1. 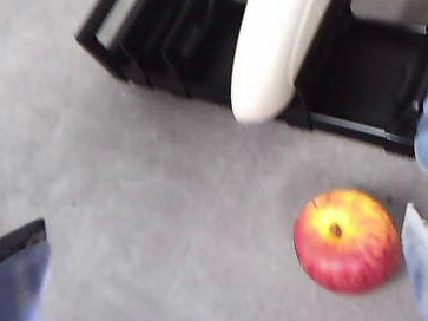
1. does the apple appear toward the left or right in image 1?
right
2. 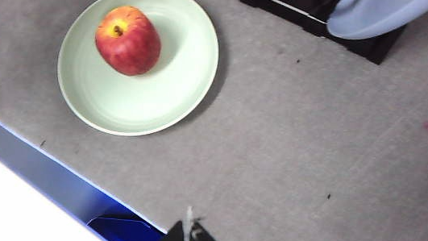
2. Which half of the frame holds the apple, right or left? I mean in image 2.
left
